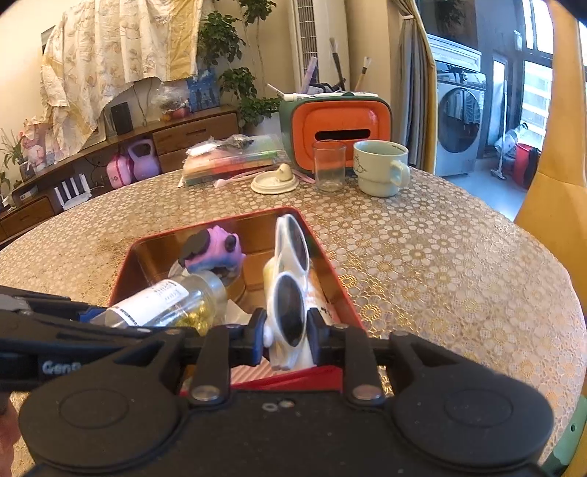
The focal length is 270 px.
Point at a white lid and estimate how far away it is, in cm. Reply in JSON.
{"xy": [274, 182], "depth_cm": 48.0}
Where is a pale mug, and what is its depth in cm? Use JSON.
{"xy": [382, 169], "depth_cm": 37.4}
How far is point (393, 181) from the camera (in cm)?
37.7
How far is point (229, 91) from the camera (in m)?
1.555
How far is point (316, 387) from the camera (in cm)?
14.8
